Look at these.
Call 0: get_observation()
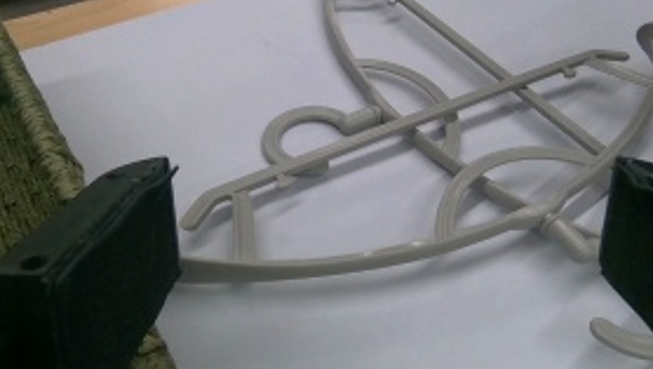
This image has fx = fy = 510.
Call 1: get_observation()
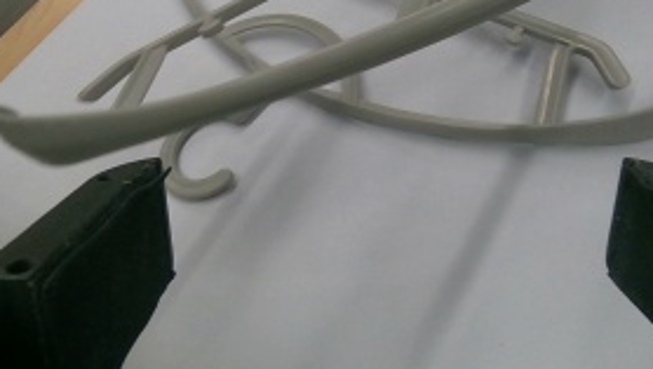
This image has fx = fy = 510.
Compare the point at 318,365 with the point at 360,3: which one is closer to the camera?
The point at 318,365
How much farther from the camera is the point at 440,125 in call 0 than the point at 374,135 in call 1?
7.8 cm
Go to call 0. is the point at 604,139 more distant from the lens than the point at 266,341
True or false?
True
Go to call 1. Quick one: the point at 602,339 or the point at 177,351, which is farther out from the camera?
The point at 177,351
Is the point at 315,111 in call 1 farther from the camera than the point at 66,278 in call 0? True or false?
True
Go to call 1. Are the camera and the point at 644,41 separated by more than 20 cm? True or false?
True
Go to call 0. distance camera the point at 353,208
29.9 cm
